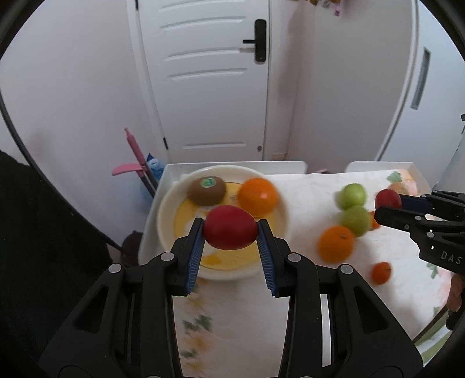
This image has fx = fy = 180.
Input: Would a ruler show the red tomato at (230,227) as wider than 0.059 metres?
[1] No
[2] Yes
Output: [1] No
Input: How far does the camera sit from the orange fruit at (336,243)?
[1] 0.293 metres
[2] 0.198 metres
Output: [2] 0.198 metres
